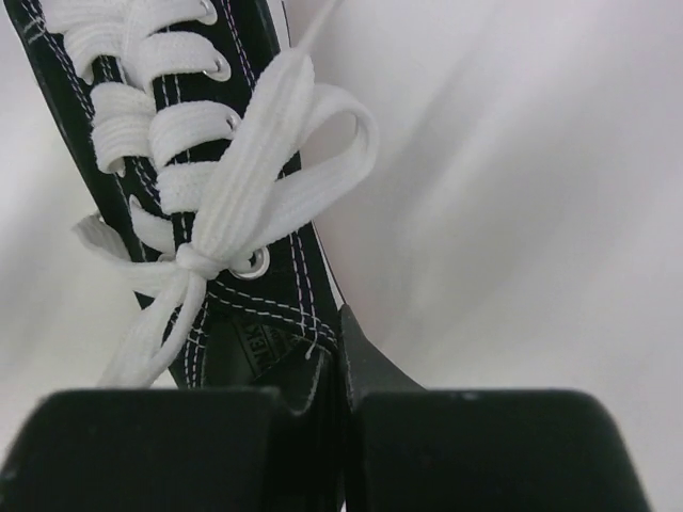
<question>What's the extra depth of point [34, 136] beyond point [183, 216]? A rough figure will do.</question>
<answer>3 inches.</answer>
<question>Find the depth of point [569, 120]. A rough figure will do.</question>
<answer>7 inches.</answer>
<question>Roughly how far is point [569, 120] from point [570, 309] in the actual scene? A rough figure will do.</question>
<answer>3 inches.</answer>
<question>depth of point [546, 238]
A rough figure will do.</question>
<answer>7 inches.</answer>
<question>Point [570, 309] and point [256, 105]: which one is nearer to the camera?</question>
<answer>Point [256, 105].</answer>
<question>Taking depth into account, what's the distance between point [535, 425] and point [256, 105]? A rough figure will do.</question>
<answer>4 inches.</answer>
